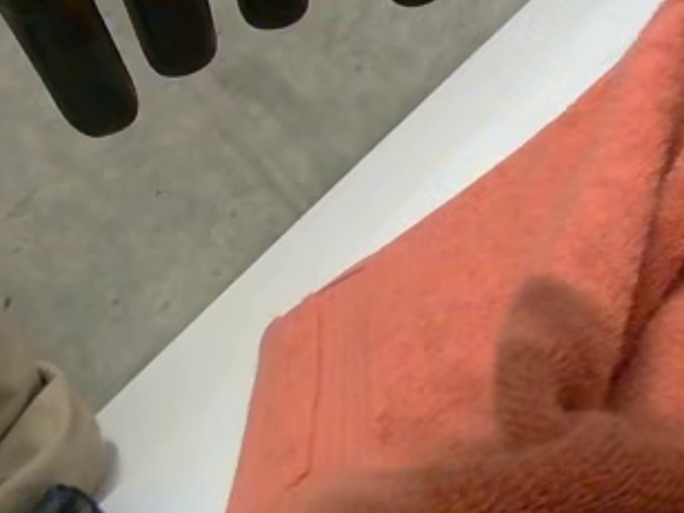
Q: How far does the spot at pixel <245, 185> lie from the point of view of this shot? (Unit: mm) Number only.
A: 690
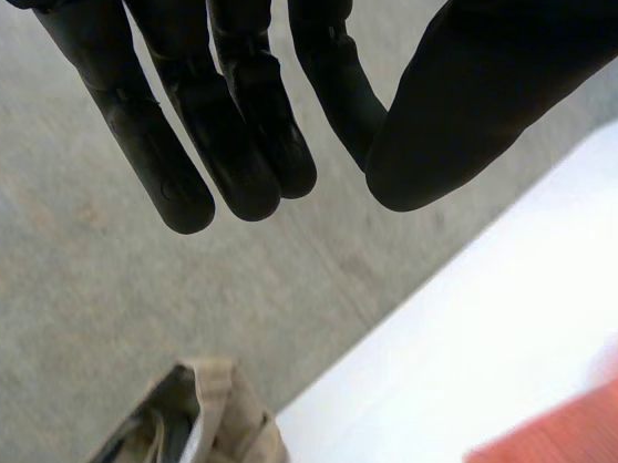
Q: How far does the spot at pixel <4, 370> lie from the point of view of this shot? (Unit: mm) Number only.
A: 567
